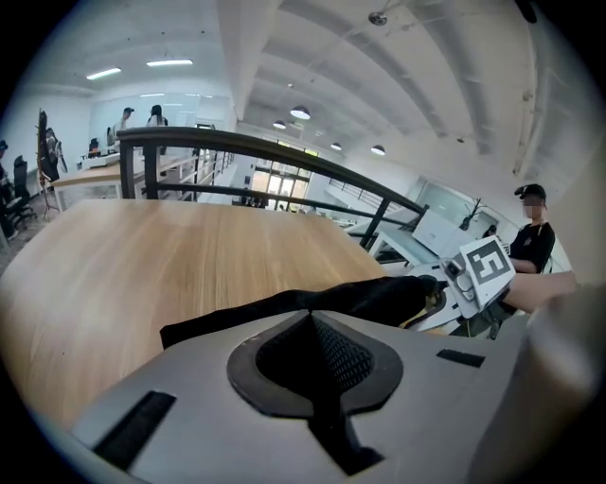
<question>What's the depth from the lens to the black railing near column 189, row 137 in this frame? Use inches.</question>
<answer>Roughly 14.3 inches.</answer>
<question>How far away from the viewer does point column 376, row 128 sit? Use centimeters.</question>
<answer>Roughly 447.6 centimeters.</answer>
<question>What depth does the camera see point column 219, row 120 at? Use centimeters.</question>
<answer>Roughly 330.0 centimeters.</answer>
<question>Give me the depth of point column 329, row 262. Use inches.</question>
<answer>Roughly 15.5 inches.</answer>
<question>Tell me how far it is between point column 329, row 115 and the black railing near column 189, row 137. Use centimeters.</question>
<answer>Roughly 638.7 centimeters.</answer>
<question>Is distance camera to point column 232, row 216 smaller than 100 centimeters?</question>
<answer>Yes.</answer>
